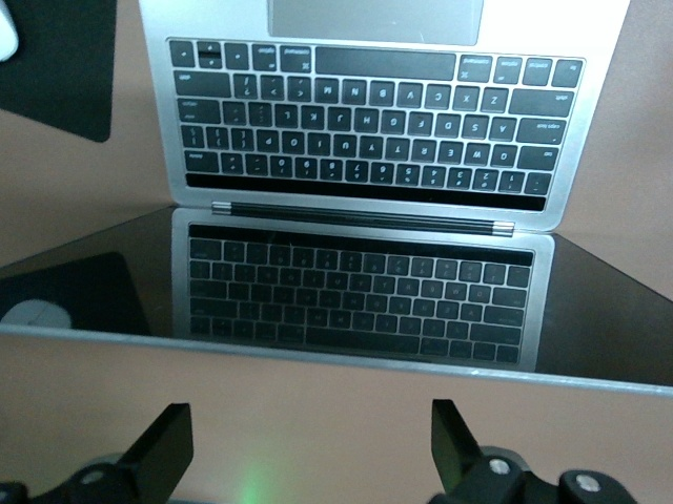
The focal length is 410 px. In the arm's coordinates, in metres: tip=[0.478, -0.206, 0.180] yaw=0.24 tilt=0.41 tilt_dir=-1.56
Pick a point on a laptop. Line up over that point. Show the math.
Laptop: at (372, 154)
Spot straight below the gripper: (343, 252)
Error right in the image: about 0.019 m
Error up in the image: about 0.057 m
Image right, in the arm's axes = (cos(yaw), sin(yaw)) = (cos(0.24), sin(0.24)) = (0.971, 0.238)
Image up, in the arm's axes = (-sin(yaw), cos(yaw)) = (-0.238, 0.971)
Move = error right * image right + error up * image up = 0.019 * (0.971, 0.238) + 0.057 * (-0.238, 0.971) = (0.005, 0.060) m
Target = tip + move = (0.478, -0.206) + (0.005, 0.060) = (0.483, -0.146) m
Distance to move = sqrt(0.005^2 + 0.060^2) = 0.060 m
Lined up before the move (within 0.02 m)? 0.060 >= 0.02, so no
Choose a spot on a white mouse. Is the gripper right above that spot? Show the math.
White mouse: at (34, 312)
Spot straight below the gripper: (343, 252)
Error right in the image: about -0.137 m
Error up in the image: about 0.021 m, ignoring height (the point only appears below the landing spot because of the viewpoint)
Image right, in the arm's axes = (cos(yaw), sin(yaw)) = (cos(0.24), sin(0.24)) = (0.971, 0.238)
Image up, in the arm's axes = (-sin(yaw), cos(yaw)) = (-0.238, 0.971)
Move = error right * image right + error up * image up = -0.137 * (0.971, 0.238) + 0.021 * (-0.238, 0.971) = (-0.138, -0.012) m
Target = tip + move = (0.478, -0.206) + (-0.138, -0.012) = (0.340, -0.218) m
Distance to move = sqrt((-0.138)^2 + (-0.012)^2) = 0.139 m
Lined up (within 0.02 m)? 0.139 >= 0.02, so no
